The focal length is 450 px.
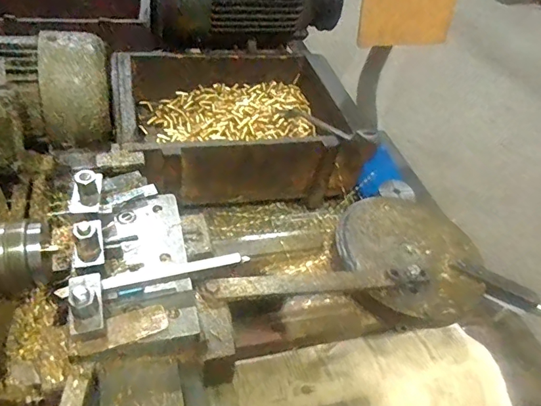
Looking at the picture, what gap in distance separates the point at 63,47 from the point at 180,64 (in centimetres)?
33.1

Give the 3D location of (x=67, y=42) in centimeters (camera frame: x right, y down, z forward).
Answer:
(-28.9, -22.8, 63.3)

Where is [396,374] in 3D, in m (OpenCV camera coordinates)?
(0.156, 0.212, 0.571)

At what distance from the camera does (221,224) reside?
78.2cm

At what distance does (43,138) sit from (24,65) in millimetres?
106

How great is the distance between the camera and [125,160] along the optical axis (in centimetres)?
55.7

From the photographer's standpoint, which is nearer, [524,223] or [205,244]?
[205,244]

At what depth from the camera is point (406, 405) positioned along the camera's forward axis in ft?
1.842

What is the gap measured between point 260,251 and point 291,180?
0.767ft

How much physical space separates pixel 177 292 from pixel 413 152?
2.188 meters

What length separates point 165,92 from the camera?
3.088 feet

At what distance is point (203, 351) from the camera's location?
0.451 metres

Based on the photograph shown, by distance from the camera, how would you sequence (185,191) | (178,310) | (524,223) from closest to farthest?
1. (178,310)
2. (185,191)
3. (524,223)

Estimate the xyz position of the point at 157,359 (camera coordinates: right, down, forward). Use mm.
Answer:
(-105, 145, 416)

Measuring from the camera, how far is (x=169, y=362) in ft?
1.376

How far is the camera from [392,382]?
1.859 ft

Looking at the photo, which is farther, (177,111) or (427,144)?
(427,144)

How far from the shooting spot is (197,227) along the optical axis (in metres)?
0.561

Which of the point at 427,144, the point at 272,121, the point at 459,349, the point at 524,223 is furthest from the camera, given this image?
the point at 427,144

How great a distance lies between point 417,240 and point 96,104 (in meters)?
0.488

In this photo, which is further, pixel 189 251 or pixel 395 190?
pixel 395 190

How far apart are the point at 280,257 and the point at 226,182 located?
0.217 metres

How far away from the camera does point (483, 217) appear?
82.61 inches
